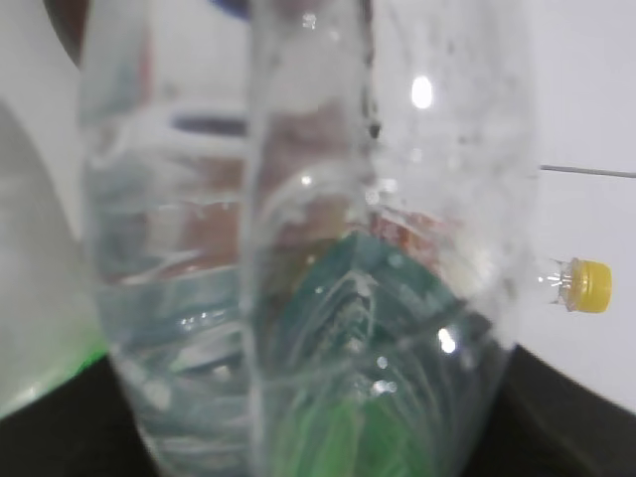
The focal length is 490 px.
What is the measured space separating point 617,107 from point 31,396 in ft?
1.246

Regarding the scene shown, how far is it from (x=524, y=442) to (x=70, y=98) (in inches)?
6.68

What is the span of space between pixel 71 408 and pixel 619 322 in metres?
0.374

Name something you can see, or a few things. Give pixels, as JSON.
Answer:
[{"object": "cestbon", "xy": [299, 249]}]

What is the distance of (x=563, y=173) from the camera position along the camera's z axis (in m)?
0.349

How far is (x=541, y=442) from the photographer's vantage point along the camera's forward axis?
64mm

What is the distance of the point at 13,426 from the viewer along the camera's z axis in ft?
0.215

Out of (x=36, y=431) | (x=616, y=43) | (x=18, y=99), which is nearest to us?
(x=36, y=431)

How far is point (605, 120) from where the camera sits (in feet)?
1.130

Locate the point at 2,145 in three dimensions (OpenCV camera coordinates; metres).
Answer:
(-0.098, -0.023, 0.152)

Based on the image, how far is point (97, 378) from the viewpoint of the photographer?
7.9 cm

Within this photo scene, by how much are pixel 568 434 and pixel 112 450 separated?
0.199ft

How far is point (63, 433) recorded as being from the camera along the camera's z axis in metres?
0.063

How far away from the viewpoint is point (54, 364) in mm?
175

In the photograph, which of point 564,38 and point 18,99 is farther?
point 564,38

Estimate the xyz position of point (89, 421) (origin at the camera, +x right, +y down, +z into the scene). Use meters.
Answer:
(-0.031, 0.027, 0.067)

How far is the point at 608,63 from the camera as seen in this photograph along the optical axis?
1.122ft

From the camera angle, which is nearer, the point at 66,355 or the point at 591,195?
the point at 66,355
